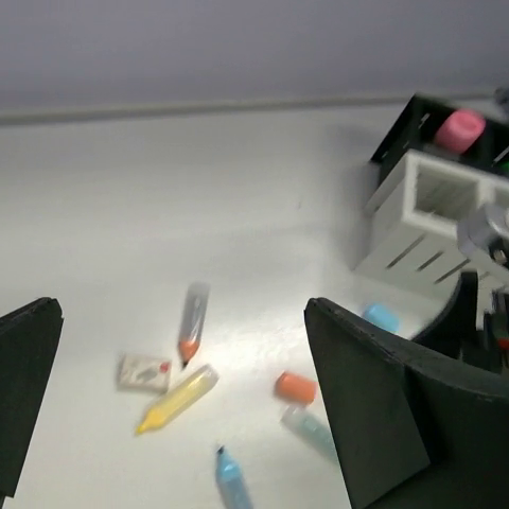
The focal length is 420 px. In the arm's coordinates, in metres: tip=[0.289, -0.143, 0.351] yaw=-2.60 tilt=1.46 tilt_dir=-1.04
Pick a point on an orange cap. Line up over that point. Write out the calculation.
Orange cap: pixel (295, 387)
Going straight down, the gripper lands at: (153, 447)
Gap right in the picture ≈ 0.150 m
Gap up in the picture ≈ 0.061 m
Picture right, in the arm's axes = (cos(yaw), sin(yaw)) = (cos(-2.60), sin(-2.60)) = (-0.857, -0.516)
Picture up, in the arm's axes = (-sin(yaw), cos(yaw)) = (0.516, -0.857)
Move = gap right · picture right + gap up · picture up = 0.150 · (-0.857, -0.516) + 0.061 · (0.516, -0.857) = (-0.097, -0.130) m
Goal = tip + move = (0.289, -0.143) + (-0.097, -0.130) = (0.192, -0.273) m
Length of the move = √((-0.097)² + (-0.130)²) = 0.162 m
Already lined up (within 0.02 m)? 0.162 ≥ 0.02, so no
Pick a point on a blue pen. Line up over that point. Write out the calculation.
Blue pen: pixel (229, 472)
Going straight down, the gripper lands at: (153, 447)
Gap right in the picture ≈ 0.076 m
Gap up in the picture ≈ -0.023 m
Picture right, in the arm's axes = (cos(yaw), sin(yaw)) = (cos(-2.60), sin(-2.60)) = (-0.857, -0.516)
Picture up, in the arm's axes = (-sin(yaw), cos(yaw)) = (0.516, -0.857)
Move = gap right · picture right + gap up · picture up = 0.076 · (-0.857, -0.516) + (-0.023) · (0.516, -0.857) = (-0.077, -0.020) m
Goal = tip + move = (0.289, -0.143) + (-0.077, -0.020) = (0.212, -0.163) m
Length of the move = √((-0.077)² + (-0.020)²) = 0.080 m
Already lined up (within 0.02 m)? 0.080 ≥ 0.02, so no
